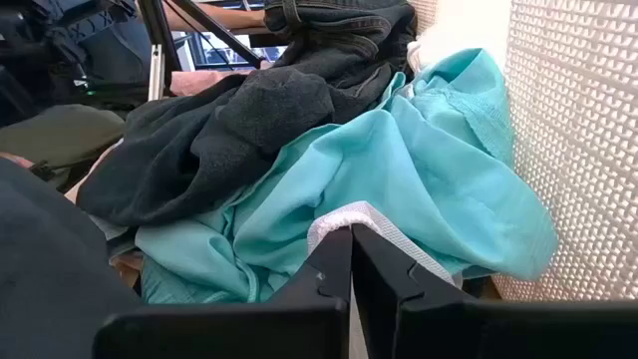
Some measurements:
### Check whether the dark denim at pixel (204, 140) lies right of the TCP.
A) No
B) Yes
A) No

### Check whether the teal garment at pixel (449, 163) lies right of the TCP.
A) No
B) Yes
B) Yes

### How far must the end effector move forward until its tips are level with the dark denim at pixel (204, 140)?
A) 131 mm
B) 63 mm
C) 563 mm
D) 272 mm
A) 131 mm

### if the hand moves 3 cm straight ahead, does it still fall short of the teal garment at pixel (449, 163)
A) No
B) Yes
B) Yes

